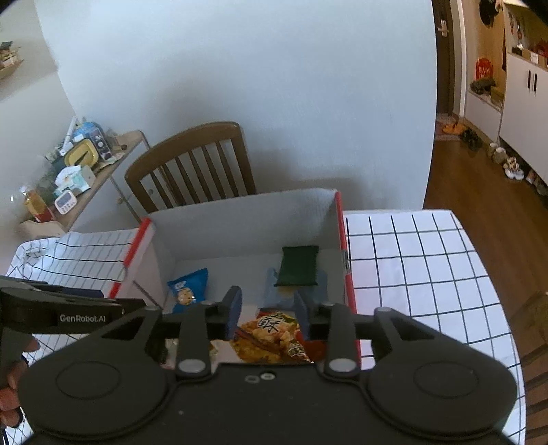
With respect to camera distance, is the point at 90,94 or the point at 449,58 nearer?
the point at 90,94

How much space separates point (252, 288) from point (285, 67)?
32.34 inches

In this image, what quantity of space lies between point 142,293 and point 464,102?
3070 mm

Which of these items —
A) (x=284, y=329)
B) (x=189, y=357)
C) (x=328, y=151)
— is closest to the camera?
(x=189, y=357)

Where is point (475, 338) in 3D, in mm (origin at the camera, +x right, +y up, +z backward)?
(259, -133, -221)

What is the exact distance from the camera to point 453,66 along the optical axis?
1678 mm

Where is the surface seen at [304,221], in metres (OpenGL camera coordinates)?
(0.048, 0.015, -0.346)

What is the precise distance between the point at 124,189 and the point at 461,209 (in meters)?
1.89

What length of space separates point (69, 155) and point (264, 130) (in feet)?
2.73

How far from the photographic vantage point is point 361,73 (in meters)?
0.77

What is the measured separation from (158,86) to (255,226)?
0.89m

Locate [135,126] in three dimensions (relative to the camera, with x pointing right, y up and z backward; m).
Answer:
(-0.626, 0.500, -0.997)

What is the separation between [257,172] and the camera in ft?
3.80

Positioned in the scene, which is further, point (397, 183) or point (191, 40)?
point (397, 183)

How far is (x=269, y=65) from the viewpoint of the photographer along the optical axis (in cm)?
79.6

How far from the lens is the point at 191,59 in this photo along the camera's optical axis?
30.69 inches

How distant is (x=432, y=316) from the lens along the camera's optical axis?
0.26 m

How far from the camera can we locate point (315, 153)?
106.1cm

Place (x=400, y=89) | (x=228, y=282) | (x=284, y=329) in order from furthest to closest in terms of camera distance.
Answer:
(x=400, y=89) → (x=228, y=282) → (x=284, y=329)

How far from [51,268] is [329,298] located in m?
0.74

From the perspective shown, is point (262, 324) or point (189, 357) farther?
point (262, 324)

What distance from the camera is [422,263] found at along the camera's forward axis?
1.050 feet

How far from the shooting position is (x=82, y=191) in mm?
735
